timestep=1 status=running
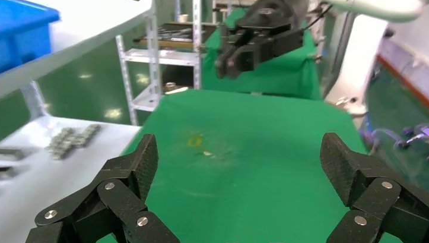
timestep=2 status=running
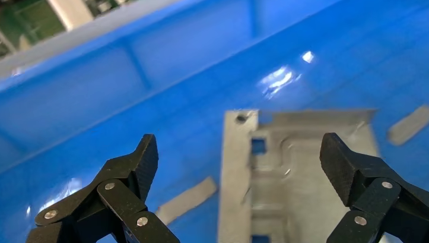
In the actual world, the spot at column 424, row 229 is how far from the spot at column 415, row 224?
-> 3 mm
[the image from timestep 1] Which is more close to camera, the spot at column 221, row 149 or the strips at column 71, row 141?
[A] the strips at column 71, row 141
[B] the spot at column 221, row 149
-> B
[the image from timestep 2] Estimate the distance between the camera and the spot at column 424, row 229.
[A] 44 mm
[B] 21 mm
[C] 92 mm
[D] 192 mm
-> C
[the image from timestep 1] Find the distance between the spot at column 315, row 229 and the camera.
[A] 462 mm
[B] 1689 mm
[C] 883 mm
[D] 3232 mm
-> A
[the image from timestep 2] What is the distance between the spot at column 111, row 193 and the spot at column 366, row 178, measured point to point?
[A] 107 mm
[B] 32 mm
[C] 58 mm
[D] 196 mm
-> A
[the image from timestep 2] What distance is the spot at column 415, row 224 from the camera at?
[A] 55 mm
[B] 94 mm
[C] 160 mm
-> B
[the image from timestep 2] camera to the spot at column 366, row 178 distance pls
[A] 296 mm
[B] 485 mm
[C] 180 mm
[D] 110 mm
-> D
